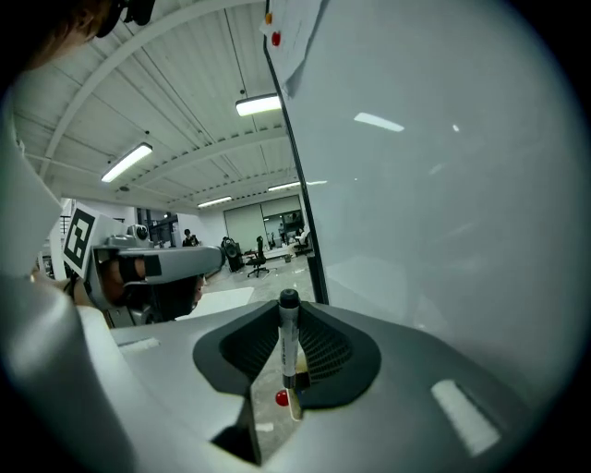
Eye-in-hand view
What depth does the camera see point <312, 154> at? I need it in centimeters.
16.6 cm

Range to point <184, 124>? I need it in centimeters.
133.1 cm

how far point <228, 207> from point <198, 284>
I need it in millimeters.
4321 mm

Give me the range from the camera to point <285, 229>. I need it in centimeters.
421.9 cm

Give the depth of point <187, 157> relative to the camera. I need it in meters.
1.961 m

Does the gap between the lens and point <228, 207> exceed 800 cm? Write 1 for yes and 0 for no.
0

